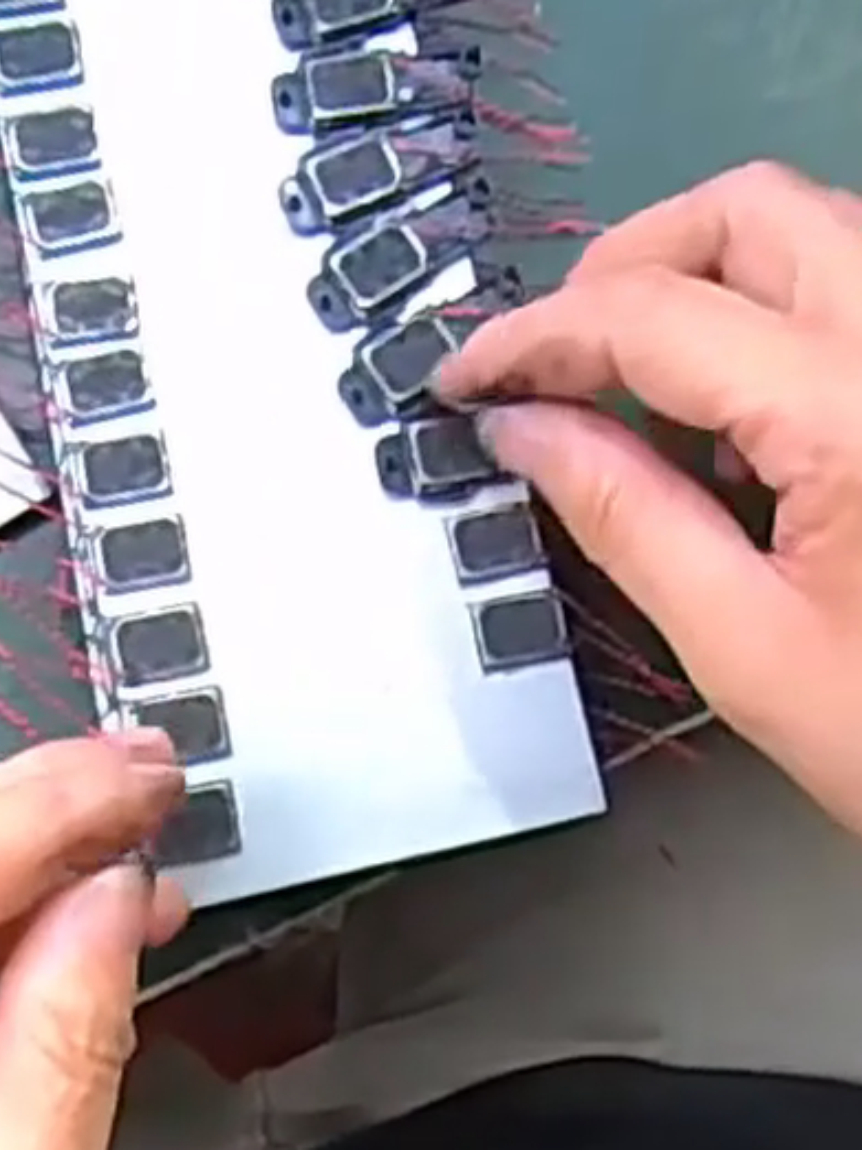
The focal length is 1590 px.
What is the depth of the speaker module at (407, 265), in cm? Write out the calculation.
Edges: (320, 320), (484, 213)
Real size ≈ 3.6 cm
Size in the image = √((484 - 320)² + (320 - 213)²) = 196 px
Depth = focal length · real size / size in the image = 1590 · 3.6 / 196 = 29.2 cm
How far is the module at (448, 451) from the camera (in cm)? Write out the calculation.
Edges: (379, 479), (480, 443)
Real size ≈ 2.0 cm
Size in the image = √((480 - 379)² + (479 - 443)²) = 107 px
Depth = focal length · real size / size in the image = 1590 · 2.0 / 107 = 29.7 cm
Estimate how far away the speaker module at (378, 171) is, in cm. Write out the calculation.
Edges: (280, 207), (475, 129)
Real size ≈ 3.9 cm
Size in the image = √((475 - 280)² + (207 - 129)²) = 210 px
Depth = focal length · real size / size in the image = 1590 · 3.9 / 210 = 29.5 cm
